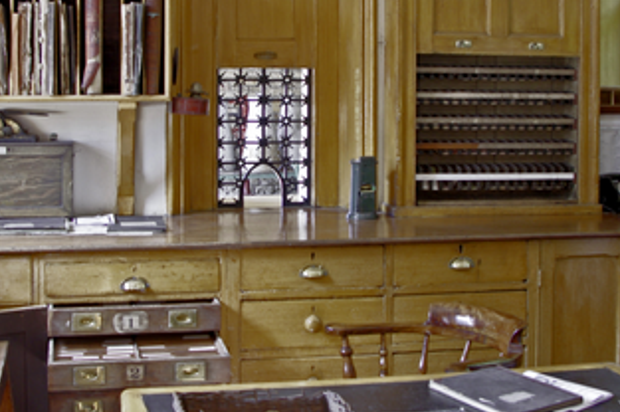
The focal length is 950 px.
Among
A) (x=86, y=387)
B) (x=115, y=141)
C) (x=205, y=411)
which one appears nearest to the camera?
(x=205, y=411)

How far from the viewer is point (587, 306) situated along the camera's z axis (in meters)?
4.18

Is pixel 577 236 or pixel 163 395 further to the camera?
pixel 577 236

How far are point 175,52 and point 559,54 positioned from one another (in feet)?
6.12

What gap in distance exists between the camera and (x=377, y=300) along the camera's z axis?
3.93 m

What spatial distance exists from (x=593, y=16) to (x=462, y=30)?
2.22 feet

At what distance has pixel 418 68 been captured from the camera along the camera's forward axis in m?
4.52

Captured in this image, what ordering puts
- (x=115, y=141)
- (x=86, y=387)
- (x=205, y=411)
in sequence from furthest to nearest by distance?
(x=115, y=141) → (x=86, y=387) → (x=205, y=411)

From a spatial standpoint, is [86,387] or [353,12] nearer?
[86,387]

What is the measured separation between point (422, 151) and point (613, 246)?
0.97 metres

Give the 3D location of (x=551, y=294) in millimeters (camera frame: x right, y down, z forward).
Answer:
(1024, 369, 4117)

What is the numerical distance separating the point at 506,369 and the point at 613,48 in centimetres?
280

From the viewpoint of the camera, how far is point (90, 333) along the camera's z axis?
3620 mm

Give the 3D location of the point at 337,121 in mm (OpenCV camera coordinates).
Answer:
(137, -421, 4700)

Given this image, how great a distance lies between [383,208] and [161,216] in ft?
3.52

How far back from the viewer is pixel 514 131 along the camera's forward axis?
470 centimetres

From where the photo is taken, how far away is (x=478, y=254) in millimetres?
4033

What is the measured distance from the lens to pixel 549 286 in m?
4.11

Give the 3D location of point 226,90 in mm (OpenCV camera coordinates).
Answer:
(-406, -566, 4568)

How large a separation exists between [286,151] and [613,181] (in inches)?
63.7

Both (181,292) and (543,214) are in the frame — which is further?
(543,214)

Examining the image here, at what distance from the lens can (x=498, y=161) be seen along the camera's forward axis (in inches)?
185

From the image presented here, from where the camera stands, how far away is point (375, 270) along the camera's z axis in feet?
12.8
